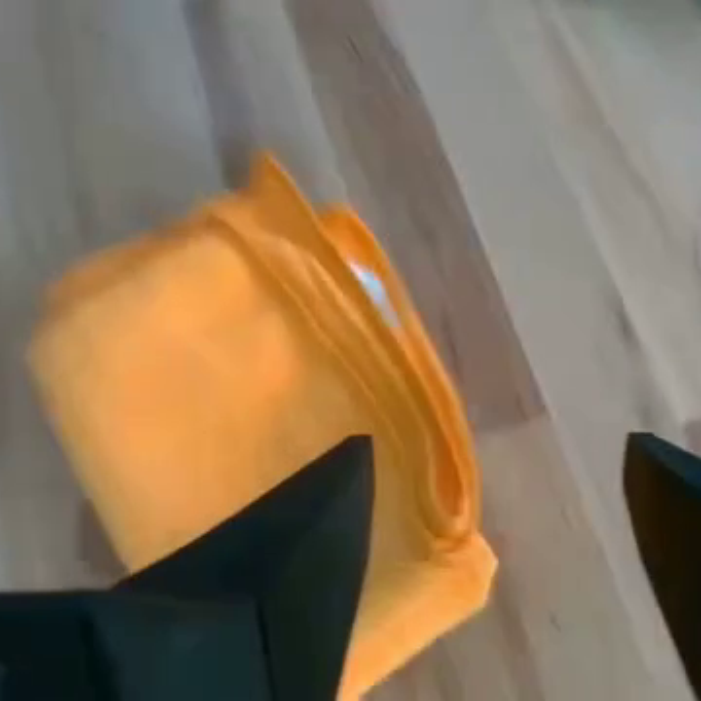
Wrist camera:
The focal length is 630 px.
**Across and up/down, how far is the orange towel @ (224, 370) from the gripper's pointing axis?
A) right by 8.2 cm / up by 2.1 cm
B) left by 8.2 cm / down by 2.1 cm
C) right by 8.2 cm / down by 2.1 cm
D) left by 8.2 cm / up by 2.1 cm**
B) left by 8.2 cm / down by 2.1 cm

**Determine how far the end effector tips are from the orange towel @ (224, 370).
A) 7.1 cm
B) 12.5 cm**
B) 12.5 cm

